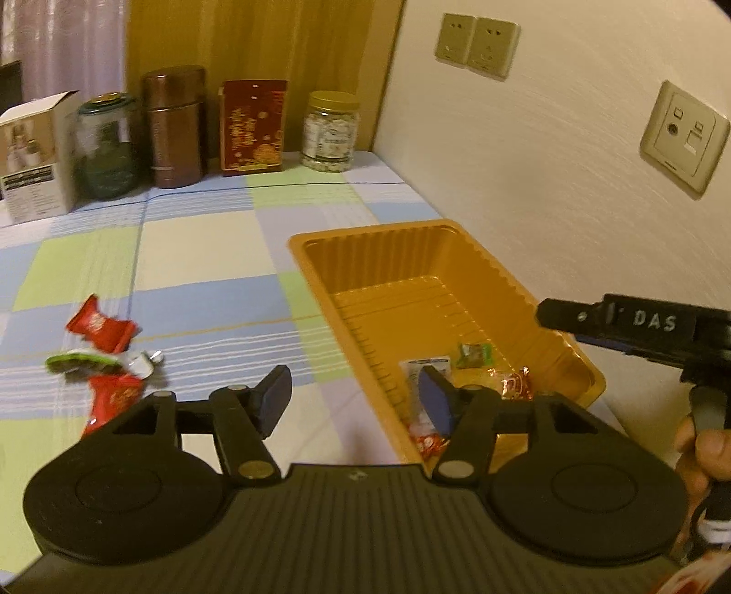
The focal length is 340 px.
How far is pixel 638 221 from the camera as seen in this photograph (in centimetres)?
25.4

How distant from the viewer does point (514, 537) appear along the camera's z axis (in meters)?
0.041

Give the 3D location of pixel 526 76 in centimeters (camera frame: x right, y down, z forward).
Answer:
(21.9, -27.2, 33.6)

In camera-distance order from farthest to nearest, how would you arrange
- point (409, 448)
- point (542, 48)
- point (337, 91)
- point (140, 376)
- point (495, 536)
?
1. point (337, 91)
2. point (542, 48)
3. point (140, 376)
4. point (409, 448)
5. point (495, 536)

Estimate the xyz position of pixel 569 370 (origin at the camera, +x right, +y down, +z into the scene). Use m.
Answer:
(0.204, 0.078, 0.274)

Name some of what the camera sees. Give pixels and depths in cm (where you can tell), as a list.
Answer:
- green wrapper (85,361): 22.3 cm
- green glass jar (108,146)
- white packet (413,370)
- brown tin (176,126): 43.2 cm
- orange tray (315,256)
- white box (37,160)

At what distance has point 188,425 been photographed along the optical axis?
84 millimetres

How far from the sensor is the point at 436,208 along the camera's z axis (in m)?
0.563

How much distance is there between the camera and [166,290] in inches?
13.11

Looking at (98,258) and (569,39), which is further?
(98,258)

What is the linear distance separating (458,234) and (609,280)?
0.189 metres

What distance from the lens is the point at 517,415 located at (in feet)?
0.280

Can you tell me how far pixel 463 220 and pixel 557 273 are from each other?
18.5cm

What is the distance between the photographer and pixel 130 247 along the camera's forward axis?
0.374m

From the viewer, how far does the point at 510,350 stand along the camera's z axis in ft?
1.096

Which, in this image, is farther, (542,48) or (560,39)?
(542,48)

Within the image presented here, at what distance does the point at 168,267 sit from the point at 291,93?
1.344ft

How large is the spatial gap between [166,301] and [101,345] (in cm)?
9.0
